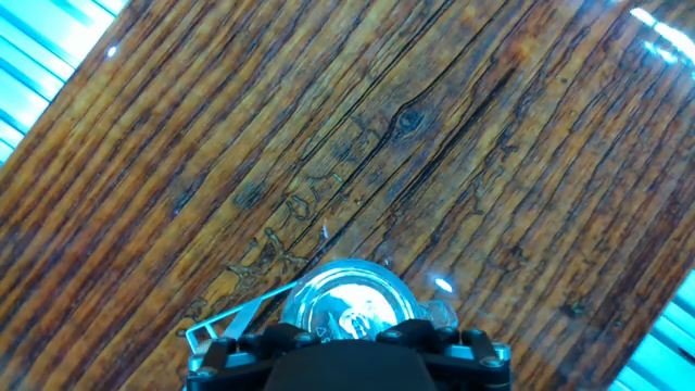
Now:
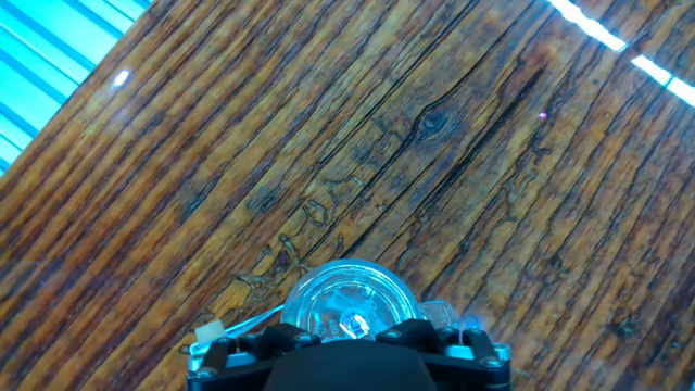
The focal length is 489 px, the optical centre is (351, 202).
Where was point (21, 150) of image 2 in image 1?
[13, 148]
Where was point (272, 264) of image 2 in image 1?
[258, 255]
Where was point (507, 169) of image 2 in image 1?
[476, 166]
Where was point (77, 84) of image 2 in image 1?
[63, 81]
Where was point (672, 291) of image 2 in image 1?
[619, 277]
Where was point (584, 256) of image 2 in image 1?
[543, 246]
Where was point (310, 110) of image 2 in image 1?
[291, 108]
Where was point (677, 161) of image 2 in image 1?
[633, 157]
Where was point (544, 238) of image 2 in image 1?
[507, 230]
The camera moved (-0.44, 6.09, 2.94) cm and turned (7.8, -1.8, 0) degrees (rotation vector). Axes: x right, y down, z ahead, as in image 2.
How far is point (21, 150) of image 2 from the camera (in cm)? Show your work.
In image 1: (13, 148)
Lens distortion: small
Without the rotation = (13, 148) rotated by (-7.8, 1.8, 0) degrees = (37, 215)
Disparity in y = 215 - 150 = 65 px
Pixels from centre = 215 - 202 = 13 px
Depth = (focal length * move down - pixels from centre * move ahead) / disparity = (489 * 6.09 - 13 * 2.94) / 65 = (2978.01 - 38.22) / 65 = 2939.79 / 65 = 45.2 cm
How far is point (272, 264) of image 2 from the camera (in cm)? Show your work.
In image 1: (258, 255)
Lens distortion: small
Without the rotation = (258, 255) rotated by (-7.8, 1.8, 0) degrees = (272, 323)
Disparity in y = 323 - 264 = 59 px
Pixels from centre = 323 - 202 = 121 px
Depth = (focal length * move down - pixels from centre * move ahead) / disparity = (489 * 6.09 - 121 * 2.94) / 59 = (2978.01 - 355.74) / 59 = 2622.27 / 59 = 44.4 cm
